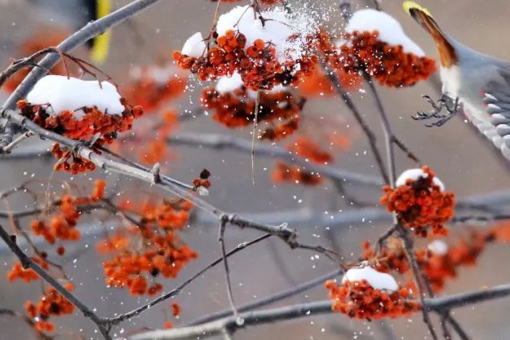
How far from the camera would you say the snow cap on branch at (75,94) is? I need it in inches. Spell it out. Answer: twenty-eight inches
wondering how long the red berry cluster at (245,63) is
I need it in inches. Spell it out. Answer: four inches
